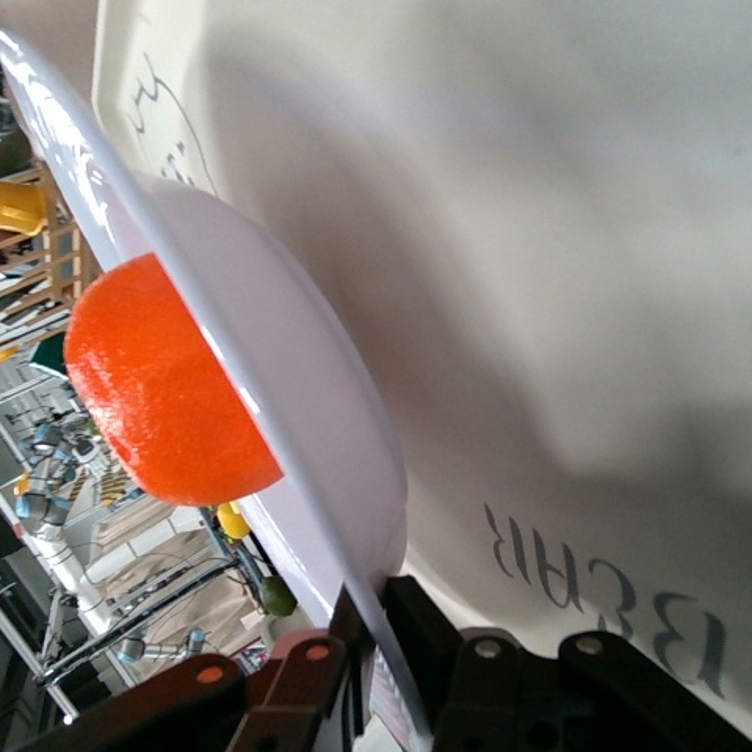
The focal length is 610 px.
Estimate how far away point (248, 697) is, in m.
0.11
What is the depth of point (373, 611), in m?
0.12
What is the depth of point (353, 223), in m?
0.16
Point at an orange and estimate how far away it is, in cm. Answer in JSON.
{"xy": [152, 384], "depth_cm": 14.6}
